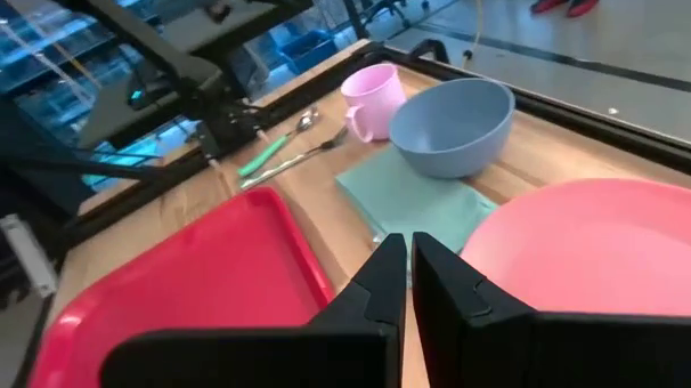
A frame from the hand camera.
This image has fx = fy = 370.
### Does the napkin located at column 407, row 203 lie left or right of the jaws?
The answer is right.

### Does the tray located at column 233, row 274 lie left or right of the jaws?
The answer is left.

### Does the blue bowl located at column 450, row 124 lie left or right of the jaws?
The answer is right.

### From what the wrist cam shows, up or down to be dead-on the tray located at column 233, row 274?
Should be down.

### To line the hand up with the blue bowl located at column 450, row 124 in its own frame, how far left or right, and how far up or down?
The gripper should go 9.7 cm right and 4.4 cm down.

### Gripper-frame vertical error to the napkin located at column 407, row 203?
For the arm to point straight at the napkin located at column 407, row 203, its up/down shift in the tool frame is 12.0 cm down.

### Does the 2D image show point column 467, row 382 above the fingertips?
No.

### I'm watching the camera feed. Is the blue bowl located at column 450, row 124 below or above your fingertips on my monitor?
In the camera image, the blue bowl located at column 450, row 124 is above the fingertips.

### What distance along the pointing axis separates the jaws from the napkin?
About 30.7 cm along the axis.

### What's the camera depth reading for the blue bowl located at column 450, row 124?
49.7 cm, roughly.

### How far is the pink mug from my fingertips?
I estimate 42.2 cm.

